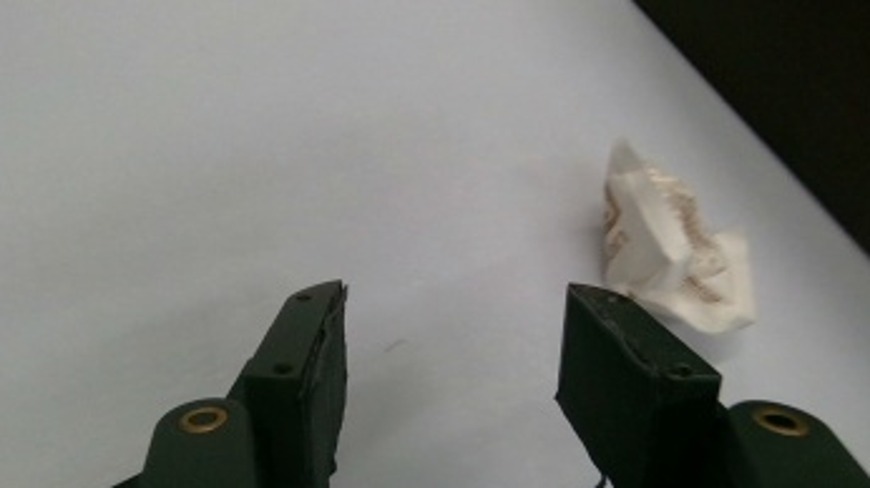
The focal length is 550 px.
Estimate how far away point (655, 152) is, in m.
0.17
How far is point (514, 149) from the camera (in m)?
0.17
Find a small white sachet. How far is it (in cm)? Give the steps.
Pixel: (680, 265)
Edges: (606, 207), (754, 310)
Apparent size = √((754 - 606)² + (310 - 207)²) = 180 px
Actual size ≈ 4.6 cm
Depth = focal length · actual size / apparent size = 550 · 4.6 / 180 = 14.1 cm
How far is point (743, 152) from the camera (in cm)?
17.9
